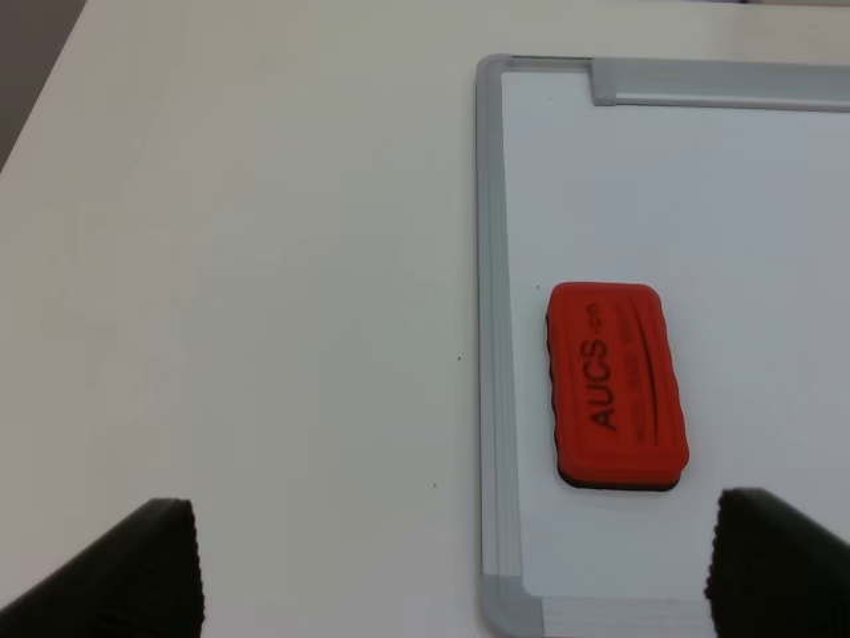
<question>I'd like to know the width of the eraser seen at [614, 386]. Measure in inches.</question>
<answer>approximately 2.3 in</answer>
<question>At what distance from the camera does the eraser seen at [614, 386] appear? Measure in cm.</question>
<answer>approximately 38.6 cm</answer>
